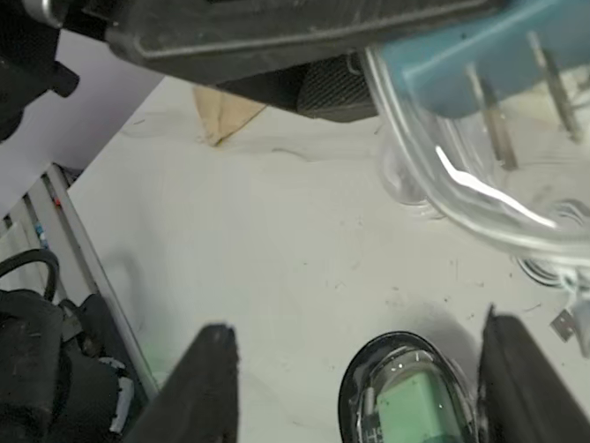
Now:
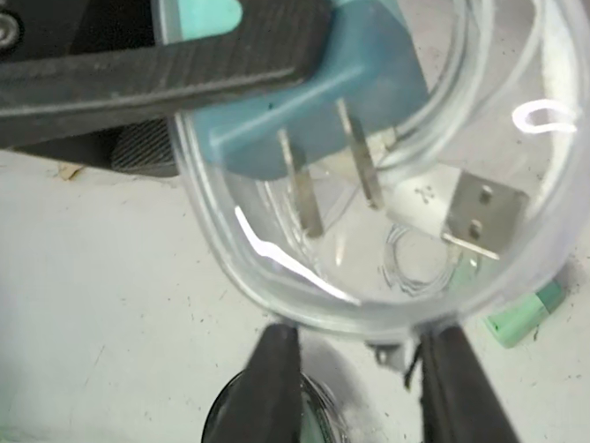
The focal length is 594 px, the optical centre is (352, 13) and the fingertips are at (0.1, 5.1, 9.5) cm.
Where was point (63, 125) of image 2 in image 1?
[266, 59]
